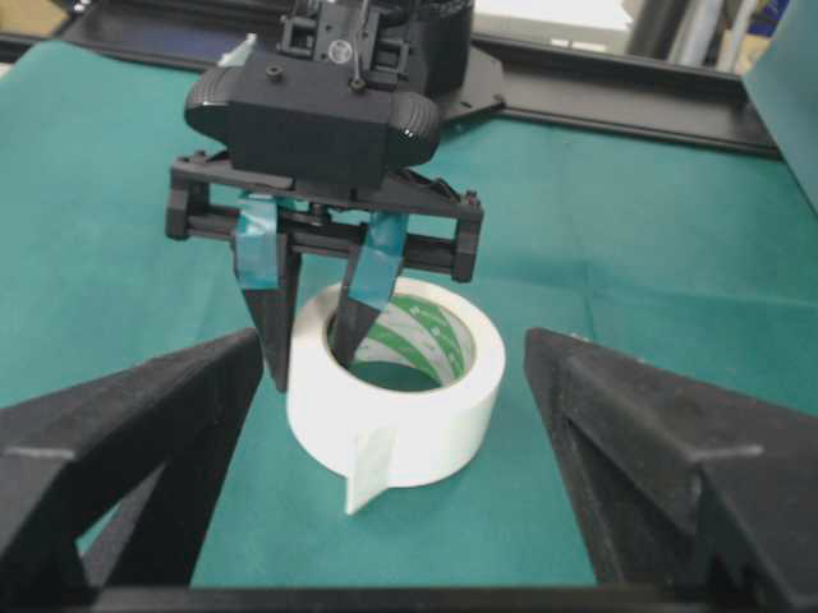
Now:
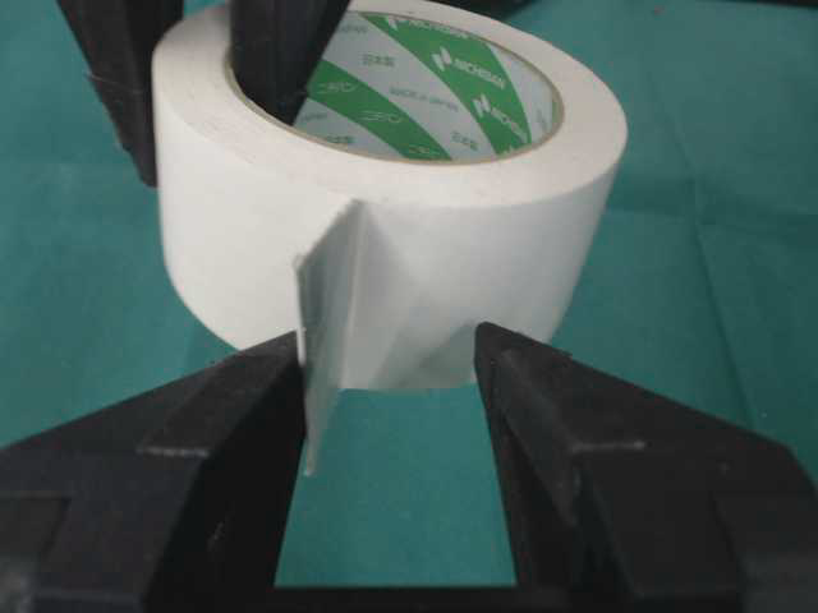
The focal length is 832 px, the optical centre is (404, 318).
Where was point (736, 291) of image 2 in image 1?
[614, 342]
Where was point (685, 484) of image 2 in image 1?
on the gripper
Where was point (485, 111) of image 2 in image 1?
moved
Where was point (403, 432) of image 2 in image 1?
hidden
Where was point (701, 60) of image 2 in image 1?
[599, 180]
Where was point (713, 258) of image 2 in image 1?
[598, 318]
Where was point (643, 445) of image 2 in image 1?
on the gripper
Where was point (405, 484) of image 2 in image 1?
hidden
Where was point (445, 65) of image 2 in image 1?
moved
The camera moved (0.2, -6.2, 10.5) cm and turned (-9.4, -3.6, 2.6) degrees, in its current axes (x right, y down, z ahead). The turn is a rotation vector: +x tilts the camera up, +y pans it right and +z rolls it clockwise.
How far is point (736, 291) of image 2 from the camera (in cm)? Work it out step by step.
In image 1: (614, 342)
Lens distortion: small
With the camera's turn undone = (614, 342) rotated by (9.4, 3.6, -2.6) degrees = (671, 193)
Shift in y = 193 − 291 = -98 px
Pixels from centre = 193 − 318 = -125 px
Depth = (focal length × move down − pixels from centre × move ahead) ÷ shift = (832 × (-6.2) − (-125) × 10.5) ÷ (-98) = (-5158.4 − (-1312.5)) ÷ (-98) = -3845.9 ÷ (-98) = 39.2 cm
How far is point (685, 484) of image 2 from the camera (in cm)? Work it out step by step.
In image 1: it moves with the camera, so can't triangulate
Depth by eye ≈ 8.1 cm
